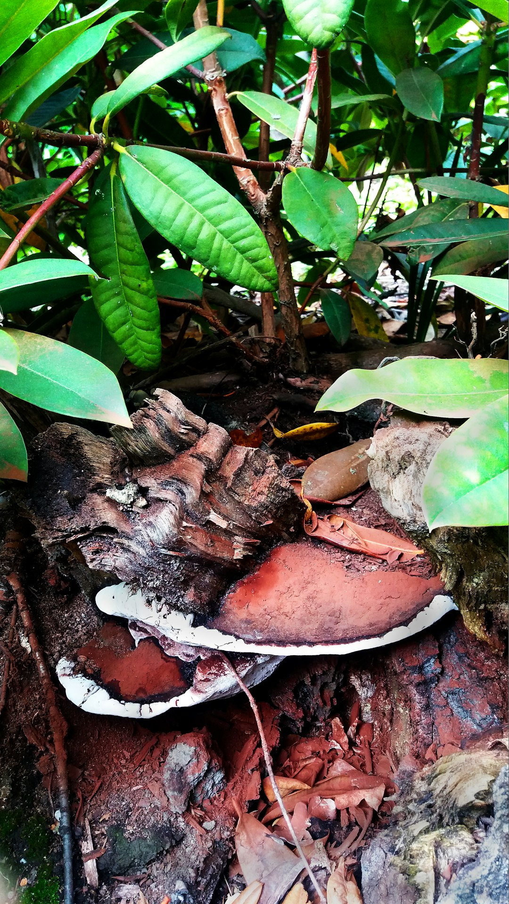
Lengthwise, the green leaf at x=122, y=274 comes in at around 146 mm.
The real width of the green leaf at x=122, y=274 is roughly 43 mm.
The distance separating the decaying wood at x=157, y=504 and the bracket fungus at x=151, y=674 is roughly 158 mm.
